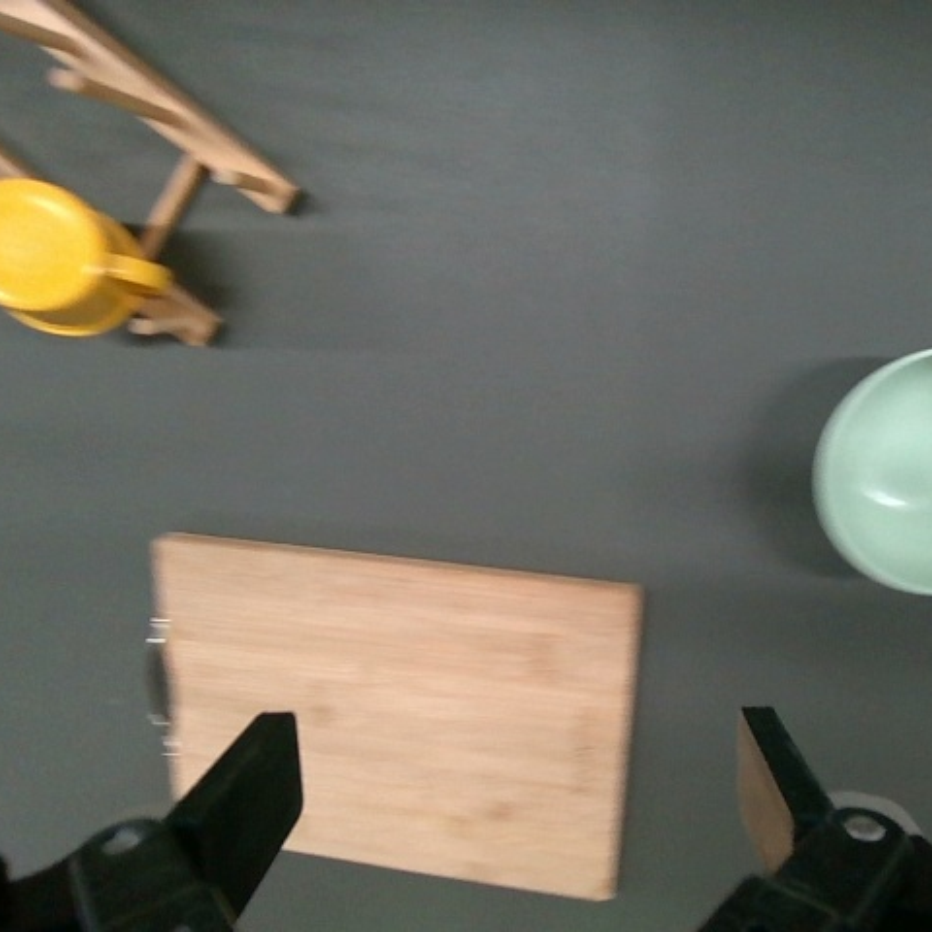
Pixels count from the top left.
<question>How far sideways, vertically and forward or back is the yellow cup near (30, 247) from the tool tip, in centimetres?</question>
<answer>Left: 26.3 cm, up: 15.8 cm, forward: 22.7 cm</answer>
<question>Suppose you drive the end effector forward by 20 cm. Would you still come up short of the wooden cutting board near (457, 698)? Yes or no?</question>
<answer>Yes</answer>
<question>How far should the hand move laterally to line up with the wooden cutting board near (457, 698), in centimetres?</question>
<answer>Left: 6.6 cm</answer>
